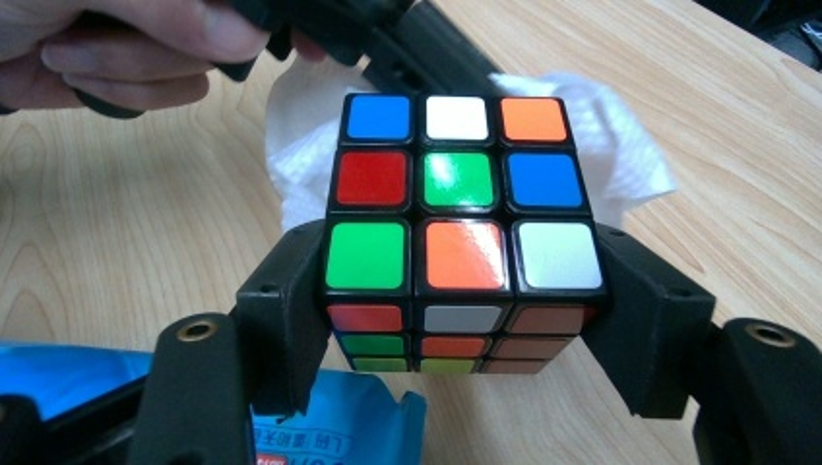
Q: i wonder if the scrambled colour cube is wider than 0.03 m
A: Yes
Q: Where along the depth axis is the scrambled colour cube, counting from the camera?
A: ~0.076 m
